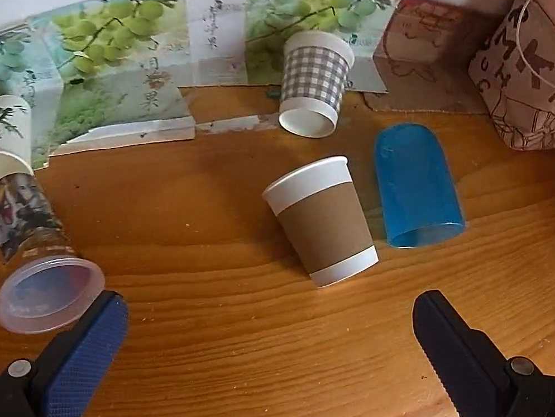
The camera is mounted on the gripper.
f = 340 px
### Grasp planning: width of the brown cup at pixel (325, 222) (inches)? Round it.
About 2in

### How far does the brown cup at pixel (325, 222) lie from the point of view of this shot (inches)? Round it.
About 9in

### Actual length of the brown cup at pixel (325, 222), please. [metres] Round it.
About 0.08m

